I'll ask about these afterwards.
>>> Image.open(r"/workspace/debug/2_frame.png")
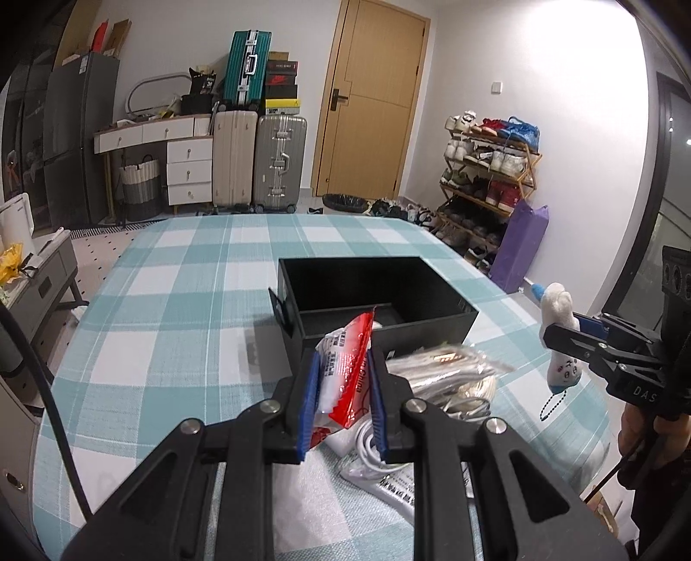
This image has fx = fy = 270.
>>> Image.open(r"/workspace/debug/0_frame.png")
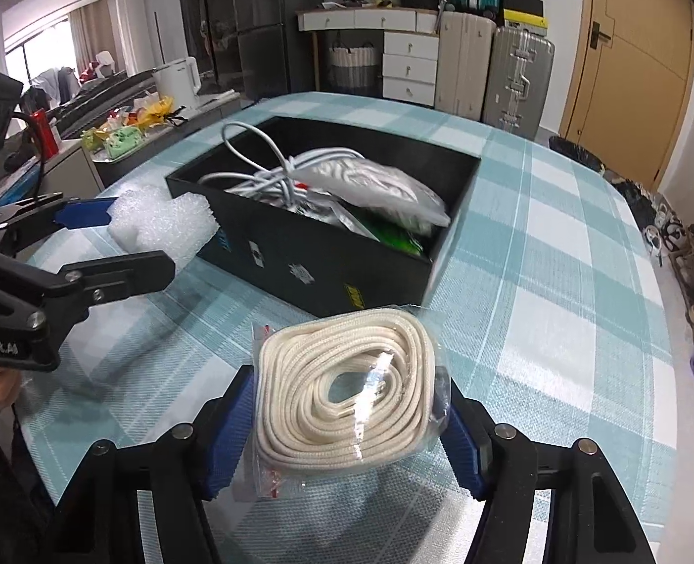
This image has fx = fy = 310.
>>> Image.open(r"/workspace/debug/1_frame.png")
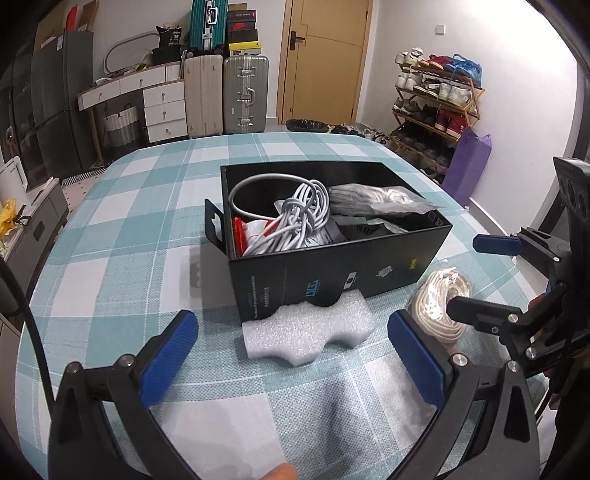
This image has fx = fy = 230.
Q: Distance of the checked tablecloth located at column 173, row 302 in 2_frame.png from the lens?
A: Approx. 11.0 inches.
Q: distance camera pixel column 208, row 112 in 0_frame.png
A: Approx. 34.6 inches.
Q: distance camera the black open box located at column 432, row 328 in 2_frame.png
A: Approx. 8.7 inches.
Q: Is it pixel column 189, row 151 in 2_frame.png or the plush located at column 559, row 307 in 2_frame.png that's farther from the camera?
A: Pixel column 189, row 151 in 2_frame.png.
